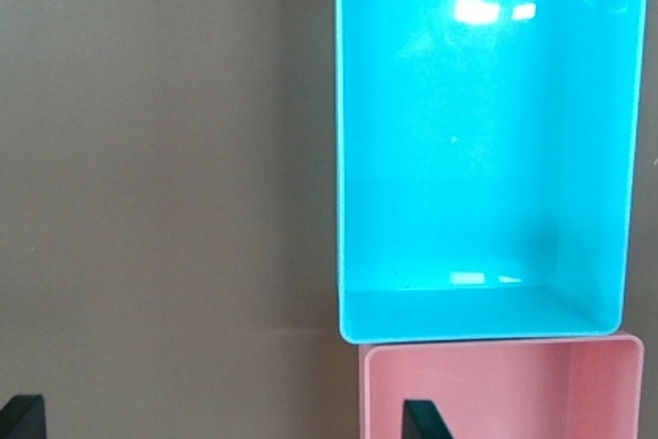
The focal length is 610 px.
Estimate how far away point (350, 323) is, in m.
0.539
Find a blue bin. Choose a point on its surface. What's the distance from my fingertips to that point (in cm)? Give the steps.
Where the fingertips would meet: at (230, 413), depth ≈ 16.4 cm
Blue bin: at (491, 57), depth ≈ 56.8 cm
Ahead = object depth − fingertip depth = 56.8 − 16.4 = 40.4 cm
Right of the fingertips ≈ 21.8 cm
Down from the fingertips ≈ -18.7 cm
Total distance = √(ahead² + right² + down²) = √(40.4² + 21.8² + (-18.7)²) = 49.6 cm
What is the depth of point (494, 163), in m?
0.585
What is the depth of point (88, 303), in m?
0.605
